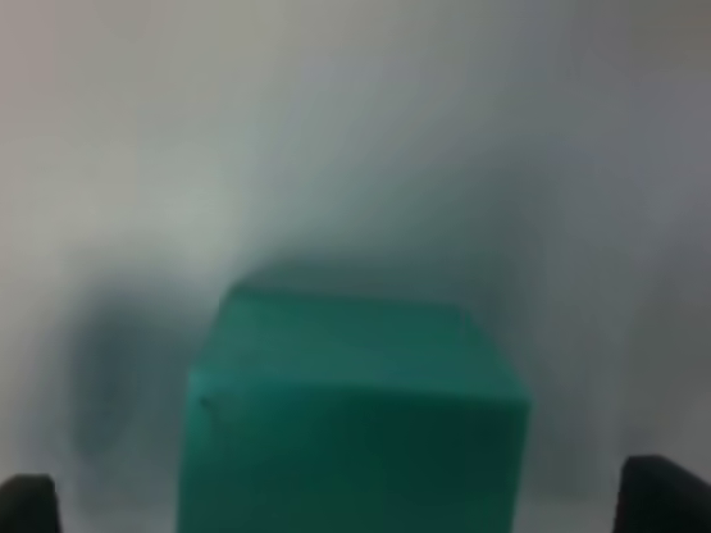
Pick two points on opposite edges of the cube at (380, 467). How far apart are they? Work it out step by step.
True span: about 4.4 cm
Opposite edges: (182, 446), (518, 482)
Apparent span = sqrt((518 - 182)^2 + (482 - 446)^2) = 338 px
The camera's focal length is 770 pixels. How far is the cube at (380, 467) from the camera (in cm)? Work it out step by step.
Depth = focal length * true span / apparent span = 770 * 4.4 / 338 = 10.0 cm
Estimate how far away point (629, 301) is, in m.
0.127
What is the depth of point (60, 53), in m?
0.121
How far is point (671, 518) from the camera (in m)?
0.102
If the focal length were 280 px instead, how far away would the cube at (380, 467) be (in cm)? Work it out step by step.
Depth = focal length * true span / apparent span = 280 * 4.4 / 338 = 3.6 cm
